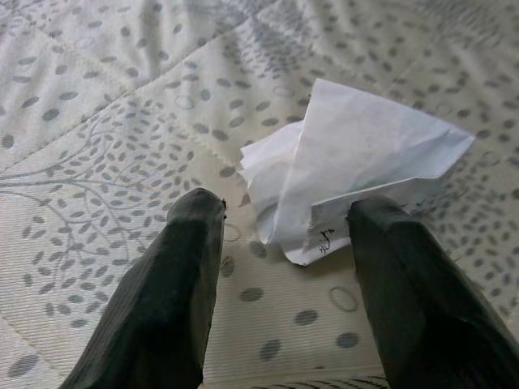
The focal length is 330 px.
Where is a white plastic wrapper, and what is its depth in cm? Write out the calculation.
Location: (361, 145)
Opposite edges: (265, 242), (410, 108)
Size in the image = √((410 − 265)² + (242 − 108)²) = 197 px
Physical size ≈ 7.3 cm
Depth = focal length × physical size / size in the image = 330 × 7.3 / 197 = 12.2 cm
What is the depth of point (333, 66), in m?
0.194
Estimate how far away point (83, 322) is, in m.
0.110
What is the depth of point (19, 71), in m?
0.163
